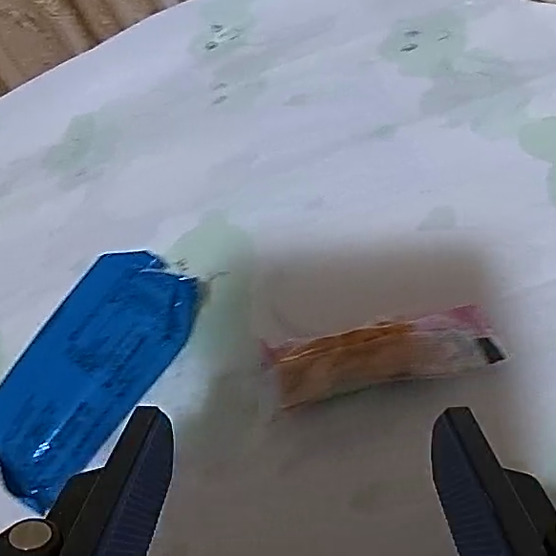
Q: Someone sees this photo directly on a screen. Which half, left or right, should they look at to find the pink-and-orange snack bar?
(A) left
(B) right
A: (B) right
Q: Should I advise someone starting from the pink-and-orange snack bar to search to the left in the image for the blue packet located at (93, 374)?
(A) no
(B) yes
A: (B) yes
